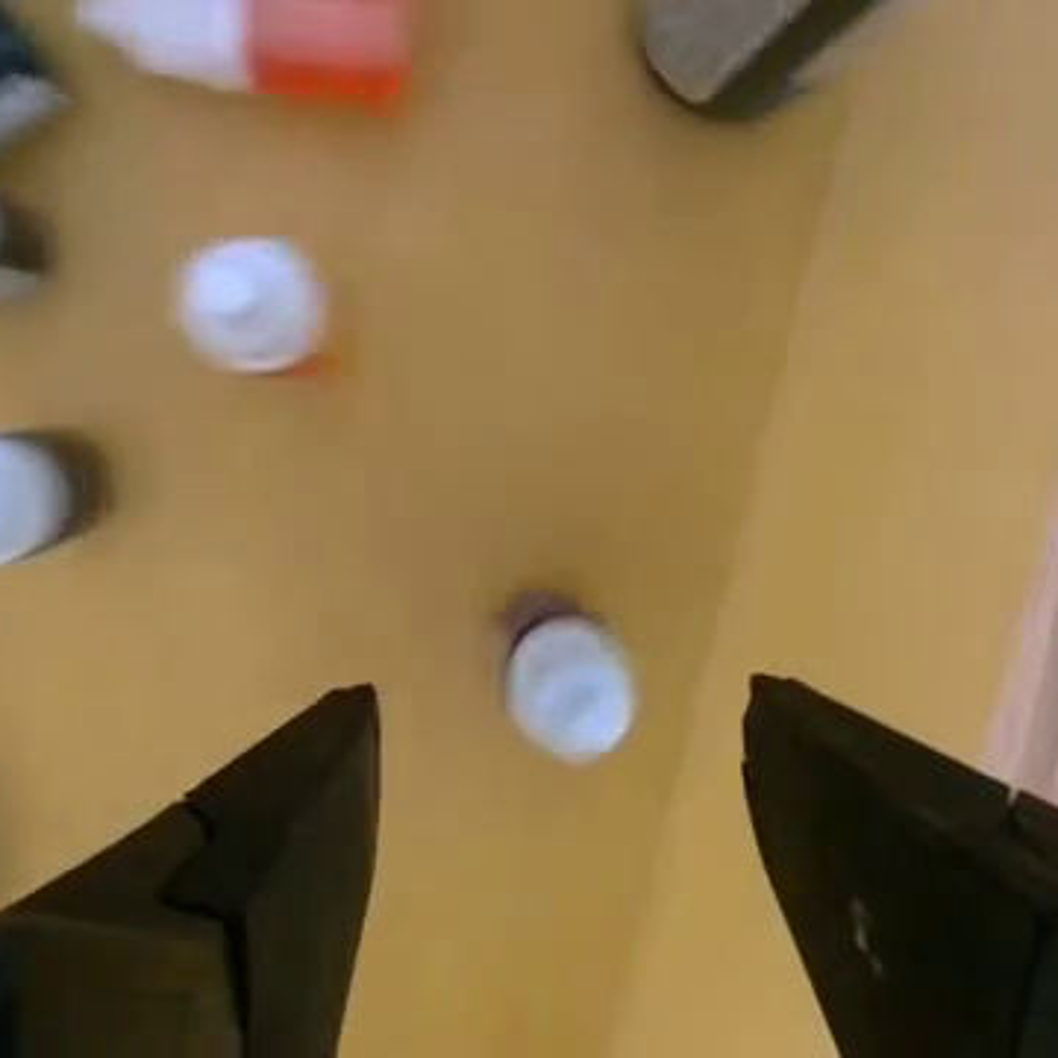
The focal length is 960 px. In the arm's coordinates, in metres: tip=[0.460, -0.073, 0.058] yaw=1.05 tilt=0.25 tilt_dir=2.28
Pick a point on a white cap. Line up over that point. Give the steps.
White cap: at (568, 683)
Going straight down, the gripper lands at: (509, 630)
Error right in the picture ≈ 0.007 m
Error up in the picture ≈ -0.005 m
Picture right, in the arm's axes = (cos(yaw), sin(yaw)) = (cos(1.05), sin(1.05)) = (0.498, 0.867)
Picture up, in the arm's axes = (-sin(yaw), cos(yaw)) = (-0.867, 0.498)
Move = error right · picture right + error up · picture up = 0.007 · (0.498, 0.867) + (-0.005) · (-0.867, 0.498) = (0.008, 0.004) m
Target = tip + move = (0.460, -0.073) + (0.008, 0.004) = (0.468, -0.069) m
Length of the move = √(0.008² + 0.004²) = 0.009 m
Lined up already (within 0.02 m)? 0.009 < 0.02, so yes
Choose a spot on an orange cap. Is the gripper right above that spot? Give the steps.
Orange cap: at (254, 45)
Going straight down, the gripper lands at: (509, 630)
Error right in the picture ≈ -0.037 m
Error up in the picture ≈ 0.086 m
Picture right, in the arm's axes = (cos(yaw), sin(yaw)) = (cos(1.05), sin(1.05)) = (0.498, 0.867)
Picture up, in the arm's axes = (-sin(yaw), cos(yaw)) = (-0.867, 0.498)
Move = error right · picture right + error up · picture up = -0.037 · (0.498, 0.867) + 0.086 · (-0.867, 0.498) = (-0.093, 0.011) m
Target = tip + move = (0.460, -0.073) + (-0.093, 0.011) = (0.367, -0.062) m
Length of the move = √((-0.093)² + 0.011²) = 0.094 m
Lined up (within 0.02 m)? 0.094 ≥ 0.02, so no
